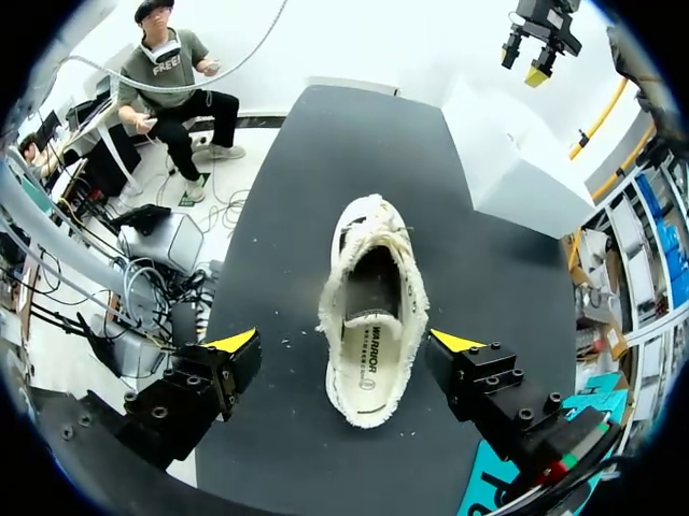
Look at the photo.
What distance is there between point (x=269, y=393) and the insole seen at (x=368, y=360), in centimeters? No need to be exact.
about 12 cm
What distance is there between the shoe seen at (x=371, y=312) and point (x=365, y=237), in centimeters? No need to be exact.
about 7 cm
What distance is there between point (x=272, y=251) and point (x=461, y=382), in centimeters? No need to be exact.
about 26 cm
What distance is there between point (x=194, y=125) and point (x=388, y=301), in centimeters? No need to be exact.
about 211 cm
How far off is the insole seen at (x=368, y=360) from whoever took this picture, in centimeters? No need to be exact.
about 22 cm
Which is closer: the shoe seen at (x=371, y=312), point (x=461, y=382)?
point (x=461, y=382)
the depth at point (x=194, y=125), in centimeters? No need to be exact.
about 137 cm
